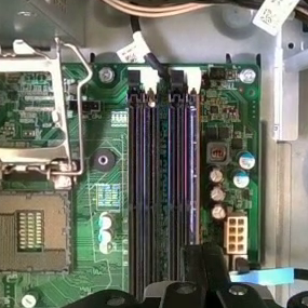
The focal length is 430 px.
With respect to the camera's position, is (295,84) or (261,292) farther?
(295,84)

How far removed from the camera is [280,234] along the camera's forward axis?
23.9 cm

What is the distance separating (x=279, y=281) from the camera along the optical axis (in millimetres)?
212

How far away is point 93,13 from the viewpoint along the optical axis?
0.742 ft

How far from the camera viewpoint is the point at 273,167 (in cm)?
23.3

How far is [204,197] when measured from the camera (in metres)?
0.212

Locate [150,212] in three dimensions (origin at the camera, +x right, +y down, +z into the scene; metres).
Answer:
(-0.001, 0.029, 0.220)

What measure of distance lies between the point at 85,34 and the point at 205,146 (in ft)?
0.289

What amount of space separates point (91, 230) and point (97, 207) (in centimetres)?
1.3

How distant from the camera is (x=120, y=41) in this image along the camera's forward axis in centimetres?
22.7

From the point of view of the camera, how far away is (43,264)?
0.745ft

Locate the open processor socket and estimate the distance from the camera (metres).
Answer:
(30, 231), 0.227 metres

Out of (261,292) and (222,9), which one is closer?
(261,292)

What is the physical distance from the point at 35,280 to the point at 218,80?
0.142m

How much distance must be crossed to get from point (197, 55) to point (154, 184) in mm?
73

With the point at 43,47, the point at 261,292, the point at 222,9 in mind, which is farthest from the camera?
the point at 222,9

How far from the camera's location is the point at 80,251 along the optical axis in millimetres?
228

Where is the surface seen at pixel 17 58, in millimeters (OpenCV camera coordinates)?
(-62, -43, 194)
